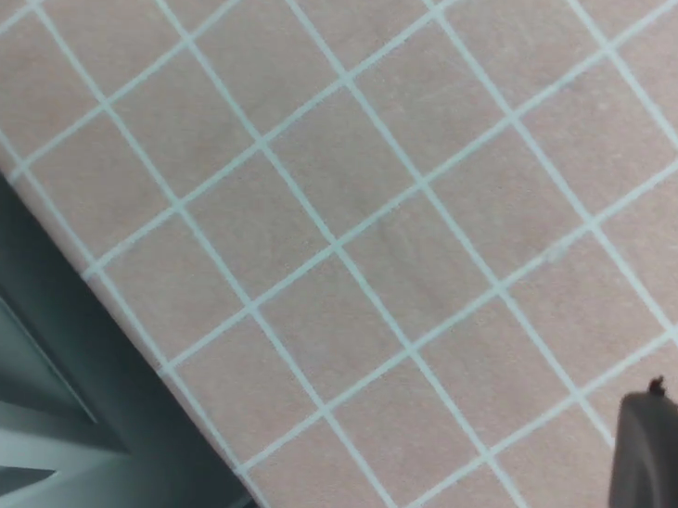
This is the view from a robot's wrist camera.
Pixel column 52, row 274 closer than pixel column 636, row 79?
No.
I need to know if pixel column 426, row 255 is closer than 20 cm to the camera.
No.
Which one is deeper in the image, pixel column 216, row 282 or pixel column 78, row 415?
Pixel column 78, row 415.
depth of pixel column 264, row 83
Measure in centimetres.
Approximately 31.3 cm.
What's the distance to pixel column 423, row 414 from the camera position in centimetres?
Approximately 31.1 cm.
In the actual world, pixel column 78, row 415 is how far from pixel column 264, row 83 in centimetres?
Approximately 31.1 cm.
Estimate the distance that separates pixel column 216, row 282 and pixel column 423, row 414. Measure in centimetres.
Approximately 9.2 cm.
